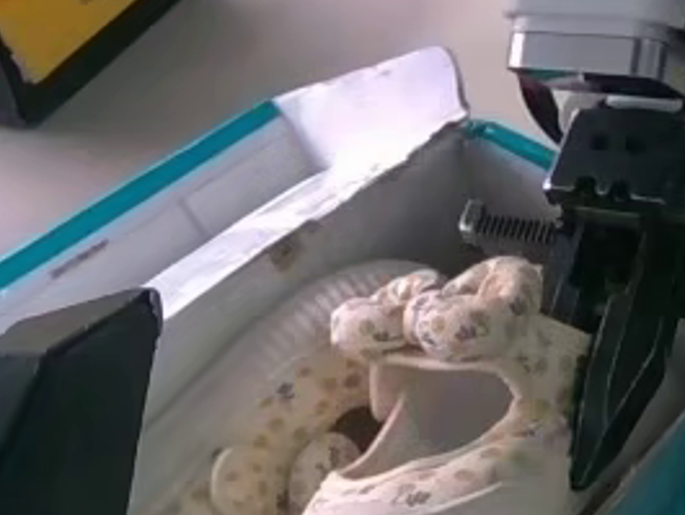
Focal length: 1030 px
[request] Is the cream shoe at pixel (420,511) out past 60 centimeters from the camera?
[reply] no
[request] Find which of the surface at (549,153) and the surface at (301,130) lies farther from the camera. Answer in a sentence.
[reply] Checking the surface at (549,153) against the surface at (301,130), the farther from the camera turns out to be the surface at (301,130).
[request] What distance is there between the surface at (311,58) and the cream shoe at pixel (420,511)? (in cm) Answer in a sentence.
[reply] Measured point to point, the surface at (311,58) and the cream shoe at pixel (420,511) are 35.8 centimeters apart.
